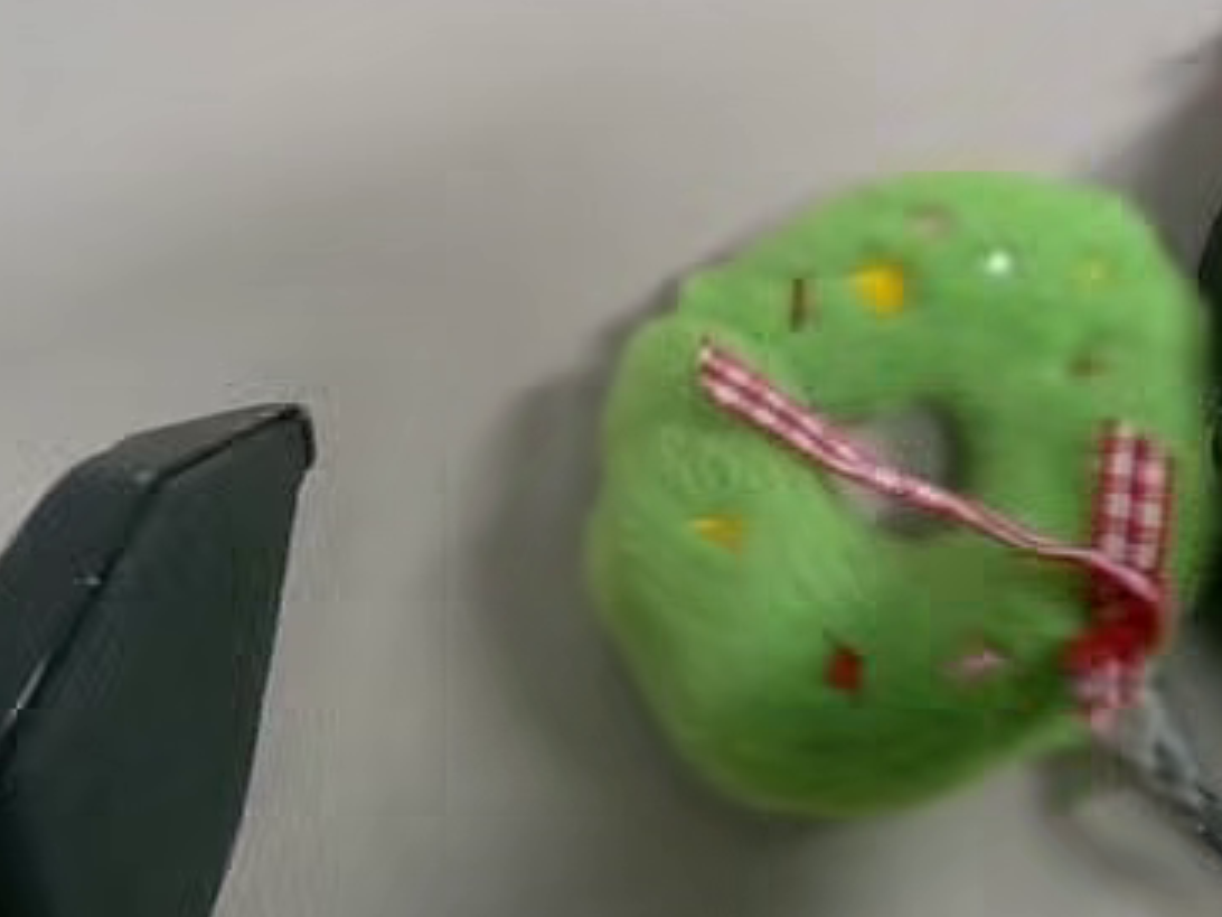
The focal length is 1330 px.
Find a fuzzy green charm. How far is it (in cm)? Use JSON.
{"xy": [790, 626], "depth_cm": 11.7}
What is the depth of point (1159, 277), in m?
0.135
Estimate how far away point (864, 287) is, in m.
0.136
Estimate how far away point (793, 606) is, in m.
0.117
